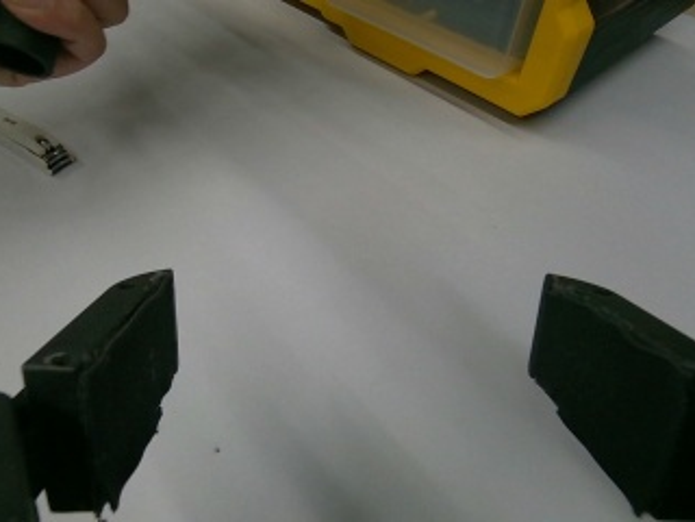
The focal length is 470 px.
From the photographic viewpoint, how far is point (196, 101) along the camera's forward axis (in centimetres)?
25.0

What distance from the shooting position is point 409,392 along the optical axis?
0.150 metres

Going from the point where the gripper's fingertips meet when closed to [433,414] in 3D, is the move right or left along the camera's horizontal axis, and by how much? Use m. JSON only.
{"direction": "right", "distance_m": 0.027}

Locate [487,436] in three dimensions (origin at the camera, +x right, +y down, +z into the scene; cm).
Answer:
(4.1, 5.1, 14.2)

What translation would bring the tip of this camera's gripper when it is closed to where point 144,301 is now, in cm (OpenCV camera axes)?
(-3.5, 0.1, -3.2)

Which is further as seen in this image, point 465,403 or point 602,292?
point 465,403

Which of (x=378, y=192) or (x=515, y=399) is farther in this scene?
(x=378, y=192)

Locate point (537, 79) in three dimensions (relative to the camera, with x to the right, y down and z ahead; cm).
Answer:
(8.3, -8.0, 21.5)

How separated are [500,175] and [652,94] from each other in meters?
0.113

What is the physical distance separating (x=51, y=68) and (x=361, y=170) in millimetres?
138

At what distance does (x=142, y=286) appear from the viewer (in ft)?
0.282

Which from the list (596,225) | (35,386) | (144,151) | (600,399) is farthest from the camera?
(144,151)

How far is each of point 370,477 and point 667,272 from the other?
5.31 inches

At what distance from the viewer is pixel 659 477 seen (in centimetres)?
7.0

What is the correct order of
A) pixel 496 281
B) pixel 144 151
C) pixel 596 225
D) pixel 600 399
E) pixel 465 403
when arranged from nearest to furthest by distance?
pixel 600 399
pixel 465 403
pixel 496 281
pixel 596 225
pixel 144 151

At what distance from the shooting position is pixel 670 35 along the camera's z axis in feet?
0.982

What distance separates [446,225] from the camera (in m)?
0.195

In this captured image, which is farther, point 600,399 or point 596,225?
point 596,225

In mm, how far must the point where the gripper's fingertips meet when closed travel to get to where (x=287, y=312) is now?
60

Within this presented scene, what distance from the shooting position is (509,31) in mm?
224

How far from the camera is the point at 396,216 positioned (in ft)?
0.648

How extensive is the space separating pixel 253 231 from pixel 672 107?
221mm

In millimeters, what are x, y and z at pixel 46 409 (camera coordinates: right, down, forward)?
(-41, 20, 61)

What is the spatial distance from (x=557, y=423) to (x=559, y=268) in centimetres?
6.1

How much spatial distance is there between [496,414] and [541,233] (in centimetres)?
8.1

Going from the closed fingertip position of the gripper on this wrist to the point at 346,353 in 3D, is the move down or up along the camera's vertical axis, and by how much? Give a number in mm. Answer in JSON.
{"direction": "down", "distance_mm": 24}

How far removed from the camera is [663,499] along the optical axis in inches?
2.77
